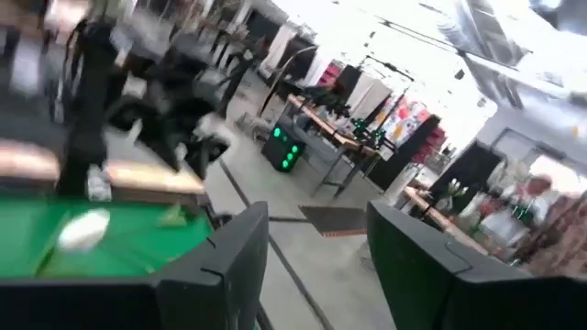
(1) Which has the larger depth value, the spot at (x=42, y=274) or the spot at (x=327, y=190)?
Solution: spot at (x=327, y=190)
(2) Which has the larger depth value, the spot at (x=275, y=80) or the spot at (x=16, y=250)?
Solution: spot at (x=275, y=80)
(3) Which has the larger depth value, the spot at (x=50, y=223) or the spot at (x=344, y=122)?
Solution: spot at (x=344, y=122)
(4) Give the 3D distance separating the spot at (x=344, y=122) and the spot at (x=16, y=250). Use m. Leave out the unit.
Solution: 3.68
